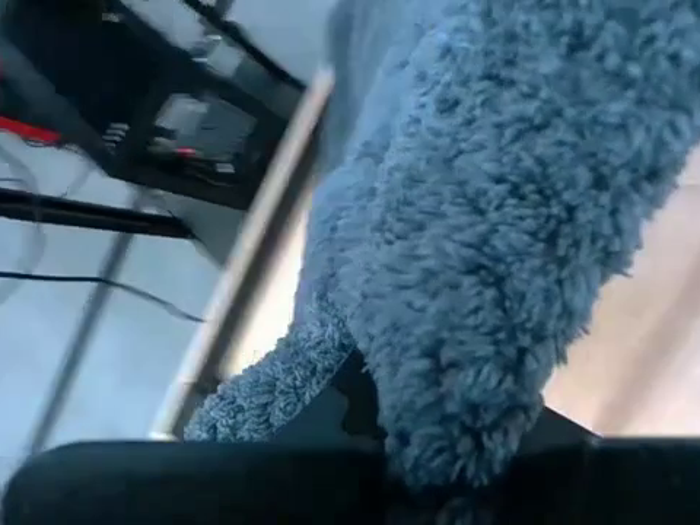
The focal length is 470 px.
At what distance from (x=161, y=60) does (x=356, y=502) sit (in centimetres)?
56.2

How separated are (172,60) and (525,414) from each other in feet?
1.782

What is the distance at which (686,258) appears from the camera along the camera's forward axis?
347mm

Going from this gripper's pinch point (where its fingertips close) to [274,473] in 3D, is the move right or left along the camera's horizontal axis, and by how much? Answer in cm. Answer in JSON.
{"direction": "left", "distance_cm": 1.9}

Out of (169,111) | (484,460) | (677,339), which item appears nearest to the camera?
(484,460)

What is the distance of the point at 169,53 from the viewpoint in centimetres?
50.4

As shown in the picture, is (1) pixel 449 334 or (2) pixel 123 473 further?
(1) pixel 449 334

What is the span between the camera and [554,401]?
37.8cm

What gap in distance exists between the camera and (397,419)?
0.207ft

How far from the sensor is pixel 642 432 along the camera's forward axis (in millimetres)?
352

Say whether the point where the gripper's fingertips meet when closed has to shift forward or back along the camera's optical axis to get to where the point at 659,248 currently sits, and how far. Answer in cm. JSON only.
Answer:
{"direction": "forward", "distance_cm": 24.5}

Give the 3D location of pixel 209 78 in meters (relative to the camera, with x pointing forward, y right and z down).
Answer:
(0.513, -0.151, -0.199)

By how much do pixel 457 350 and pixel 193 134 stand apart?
558 millimetres

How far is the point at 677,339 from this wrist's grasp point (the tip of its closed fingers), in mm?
335

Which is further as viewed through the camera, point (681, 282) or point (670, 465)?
point (681, 282)

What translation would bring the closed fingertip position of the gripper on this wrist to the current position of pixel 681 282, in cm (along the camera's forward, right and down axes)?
(23.8, 23.8, -0.5)

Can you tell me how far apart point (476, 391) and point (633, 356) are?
36.1 cm

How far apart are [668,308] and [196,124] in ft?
1.655

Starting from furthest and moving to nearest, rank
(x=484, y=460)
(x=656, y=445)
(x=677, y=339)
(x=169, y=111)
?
(x=169, y=111) → (x=677, y=339) → (x=484, y=460) → (x=656, y=445)

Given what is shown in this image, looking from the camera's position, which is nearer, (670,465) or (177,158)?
(670,465)

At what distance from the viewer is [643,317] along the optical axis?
35.5 cm

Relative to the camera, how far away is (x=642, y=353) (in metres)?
0.354

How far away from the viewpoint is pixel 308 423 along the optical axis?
0.202ft

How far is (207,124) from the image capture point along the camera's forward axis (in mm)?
557

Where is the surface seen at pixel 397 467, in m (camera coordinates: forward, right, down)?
(0.062, 0.006, 0.027)

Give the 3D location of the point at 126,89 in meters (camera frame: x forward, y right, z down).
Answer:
(0.523, -0.245, -0.189)
